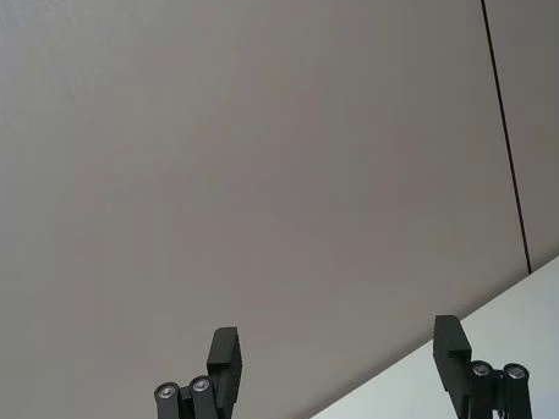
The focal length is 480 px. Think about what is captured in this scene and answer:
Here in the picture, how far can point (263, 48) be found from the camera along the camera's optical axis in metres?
0.36

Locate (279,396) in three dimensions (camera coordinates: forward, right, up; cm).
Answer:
(43.5, 0.1, -16.4)

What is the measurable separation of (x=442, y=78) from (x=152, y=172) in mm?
271

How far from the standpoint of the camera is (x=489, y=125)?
464 millimetres

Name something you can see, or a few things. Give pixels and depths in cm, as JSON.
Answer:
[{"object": "grey wall panel", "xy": [224, 110], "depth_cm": 36.1}]

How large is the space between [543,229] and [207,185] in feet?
1.27

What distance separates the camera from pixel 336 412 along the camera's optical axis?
1.425ft

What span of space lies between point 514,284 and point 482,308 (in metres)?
0.06

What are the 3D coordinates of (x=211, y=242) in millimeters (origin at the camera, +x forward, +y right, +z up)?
(381, -52, -25)

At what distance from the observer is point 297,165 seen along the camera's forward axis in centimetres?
39.4

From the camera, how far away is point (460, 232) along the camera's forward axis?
0.48m

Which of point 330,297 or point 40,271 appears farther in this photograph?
point 330,297

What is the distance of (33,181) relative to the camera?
324 mm

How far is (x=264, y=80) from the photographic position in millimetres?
368

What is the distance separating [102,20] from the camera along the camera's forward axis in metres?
0.32

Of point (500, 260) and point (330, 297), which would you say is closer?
point (330, 297)

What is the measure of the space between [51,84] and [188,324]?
0.20 metres

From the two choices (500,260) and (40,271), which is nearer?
(40,271)
